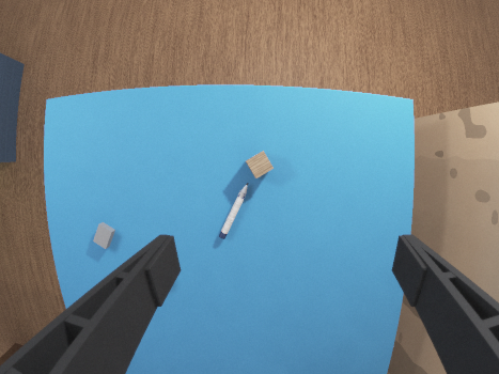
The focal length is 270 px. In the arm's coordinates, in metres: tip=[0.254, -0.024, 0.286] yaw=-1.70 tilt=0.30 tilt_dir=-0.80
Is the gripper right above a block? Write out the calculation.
Block: at (259, 165)
Spot straight below the gripper: (247, 185)
Gap right in the picture ≈ 0.016 m
Gap up in the picture ≈ 0.031 m
Picture right, in the arm's axes = (cos(yaw), sin(yaw)) = (cos(-1.70), sin(-1.70)) = (-0.129, -0.992)
Picture up, in the arm's axes = (-sin(yaw), cos(yaw)) = (0.992, -0.129)
Move = gap right * picture right + gap up * picture up = 0.016 * (-0.129, -0.992) + 0.031 * (0.992, -0.129) = (0.029, -0.020) m
New position = tip + move = (0.254, -0.024) + (0.029, -0.020) = (0.283, -0.044) m
Length of the move = sqrt(0.029^2 + (-0.020)^2) = 0.035 m
Lined up (within 0.02 m)? 0.035 >= 0.02, so no
